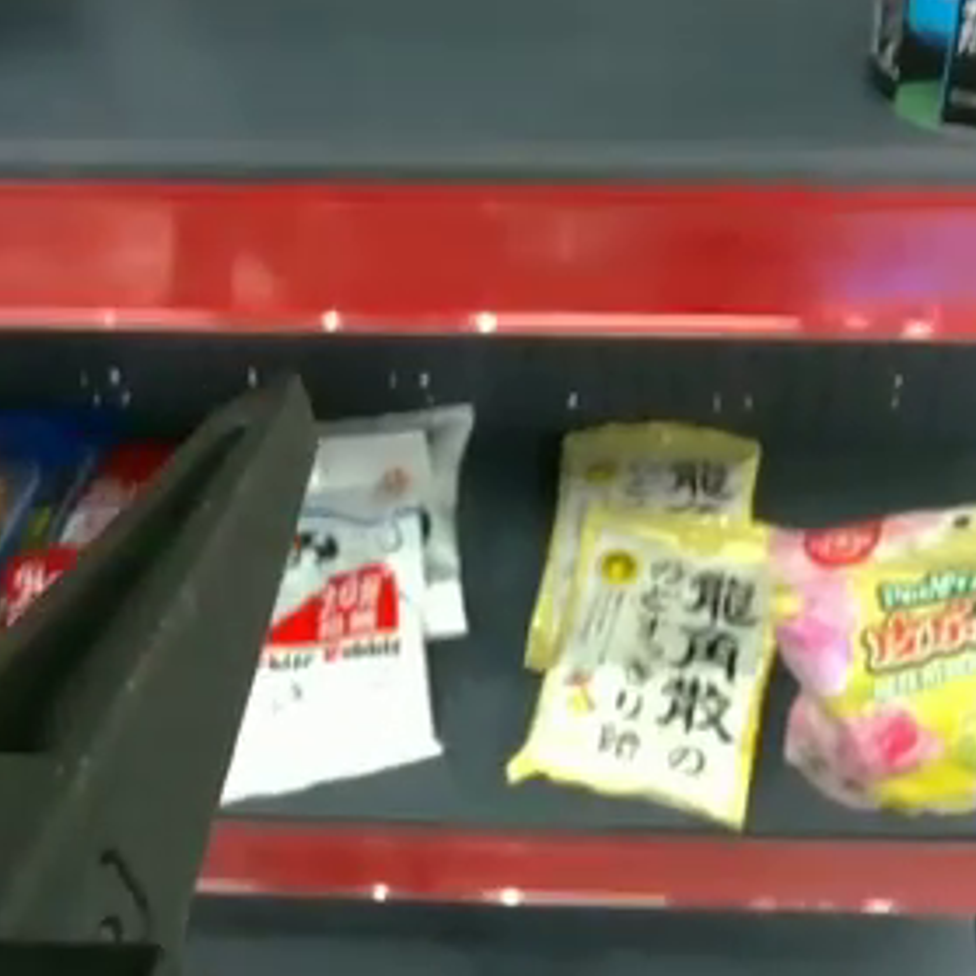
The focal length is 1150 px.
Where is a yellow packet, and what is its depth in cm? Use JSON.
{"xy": [662, 652], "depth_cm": 68.3}
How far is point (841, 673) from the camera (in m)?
0.57
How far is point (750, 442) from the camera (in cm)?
80.5
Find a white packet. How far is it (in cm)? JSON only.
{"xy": [351, 652], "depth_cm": 67.4}
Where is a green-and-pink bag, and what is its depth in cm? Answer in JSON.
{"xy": [967, 652], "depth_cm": 57.2}
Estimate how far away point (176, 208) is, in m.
0.31
